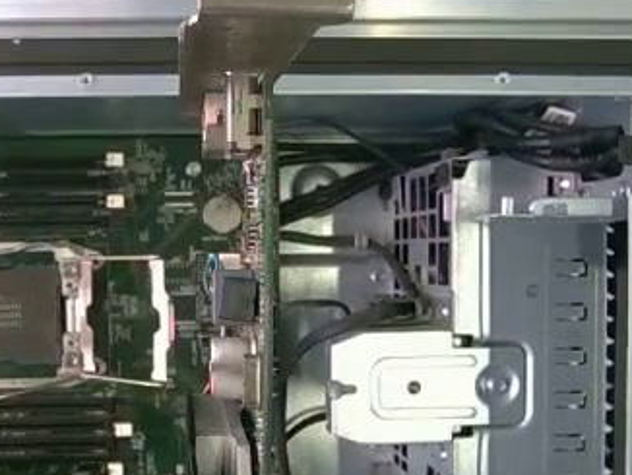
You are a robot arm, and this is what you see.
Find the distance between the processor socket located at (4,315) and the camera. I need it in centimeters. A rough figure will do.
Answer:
37
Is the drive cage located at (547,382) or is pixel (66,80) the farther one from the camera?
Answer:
drive cage located at (547,382)
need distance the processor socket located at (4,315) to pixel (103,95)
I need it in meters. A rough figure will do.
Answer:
0.18
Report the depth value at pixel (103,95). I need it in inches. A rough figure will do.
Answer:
10
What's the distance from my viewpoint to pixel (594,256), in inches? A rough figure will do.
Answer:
14
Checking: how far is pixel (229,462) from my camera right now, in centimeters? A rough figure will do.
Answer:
14
